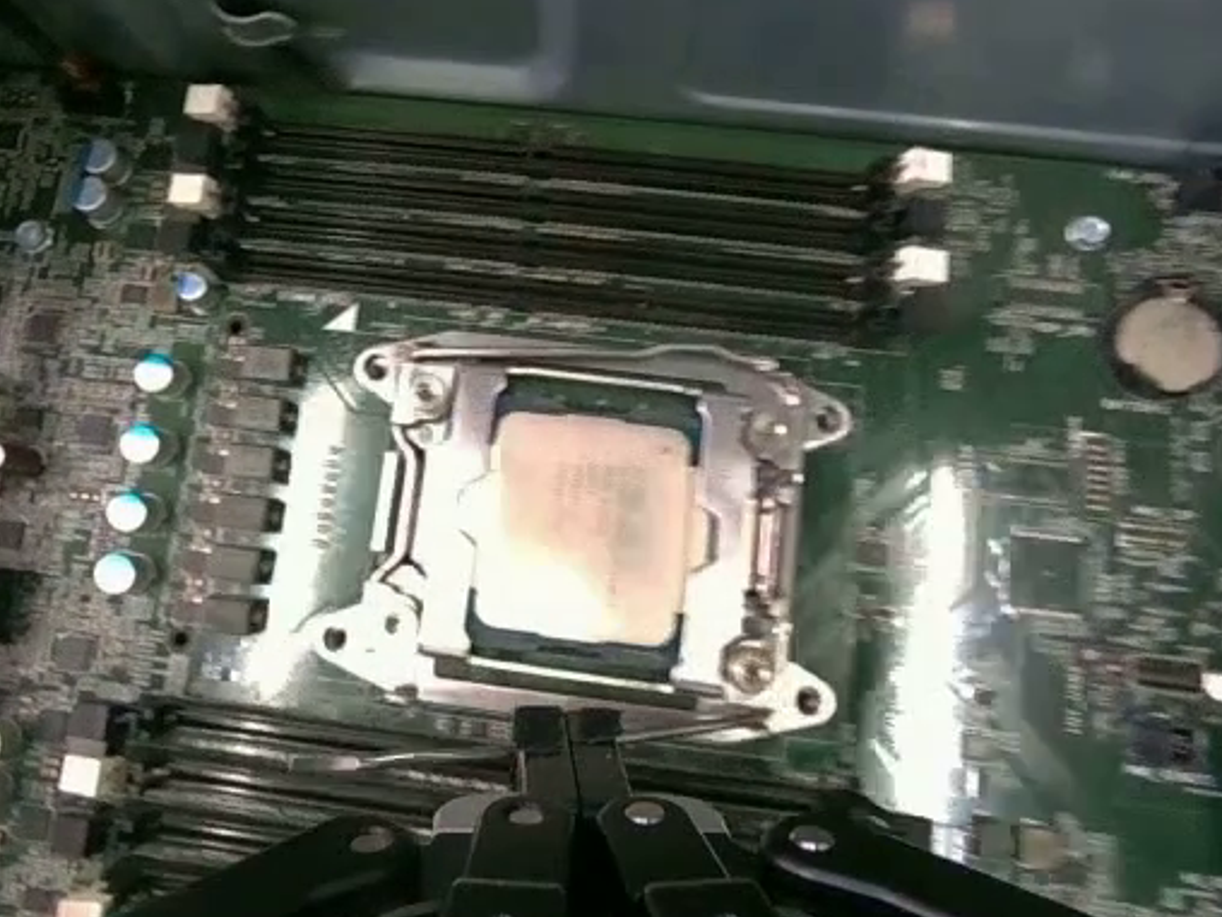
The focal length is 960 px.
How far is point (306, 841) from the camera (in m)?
0.103
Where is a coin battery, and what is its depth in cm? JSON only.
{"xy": [1165, 340], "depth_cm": 19.0}
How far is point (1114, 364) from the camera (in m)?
0.193
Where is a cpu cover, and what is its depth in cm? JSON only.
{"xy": [419, 492], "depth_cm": 19.2}
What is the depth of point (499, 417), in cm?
19.5
